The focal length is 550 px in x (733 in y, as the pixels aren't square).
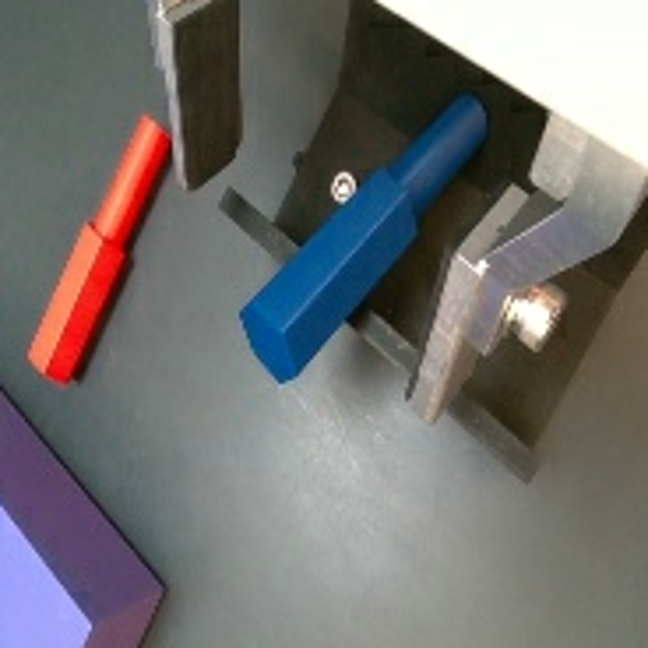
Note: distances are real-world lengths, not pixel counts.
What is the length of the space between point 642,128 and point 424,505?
6.27 inches

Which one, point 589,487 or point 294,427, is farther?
point 294,427

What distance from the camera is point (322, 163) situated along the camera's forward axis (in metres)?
0.229

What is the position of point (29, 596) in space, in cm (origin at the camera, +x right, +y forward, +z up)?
(-11.0, 19.2, -7.7)

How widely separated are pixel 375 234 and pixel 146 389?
0.445ft

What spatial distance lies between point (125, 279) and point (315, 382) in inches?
3.99

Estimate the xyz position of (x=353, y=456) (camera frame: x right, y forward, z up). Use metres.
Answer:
(0.012, 0.221, -0.040)

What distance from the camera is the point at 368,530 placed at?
216mm

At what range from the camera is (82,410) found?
0.840 ft

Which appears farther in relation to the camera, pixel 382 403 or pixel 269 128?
pixel 269 128

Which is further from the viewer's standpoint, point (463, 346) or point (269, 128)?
point (269, 128)

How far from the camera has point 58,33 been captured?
283 mm

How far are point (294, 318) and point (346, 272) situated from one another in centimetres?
2.0

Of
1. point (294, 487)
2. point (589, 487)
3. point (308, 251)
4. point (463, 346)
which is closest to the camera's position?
point (463, 346)

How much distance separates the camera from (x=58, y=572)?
19.3 cm

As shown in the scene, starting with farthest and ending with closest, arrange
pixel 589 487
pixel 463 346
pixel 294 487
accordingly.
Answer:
pixel 294 487, pixel 589 487, pixel 463 346

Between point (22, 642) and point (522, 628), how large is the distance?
18.4 cm

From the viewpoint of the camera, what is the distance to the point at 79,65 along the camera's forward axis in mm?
277

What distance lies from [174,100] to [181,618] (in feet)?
0.543

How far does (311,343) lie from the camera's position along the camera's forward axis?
0.153 m

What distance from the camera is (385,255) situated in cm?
16.8

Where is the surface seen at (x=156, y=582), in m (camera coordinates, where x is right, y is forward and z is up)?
(-0.073, 0.231, -0.085)

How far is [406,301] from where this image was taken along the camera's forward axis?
215 millimetres
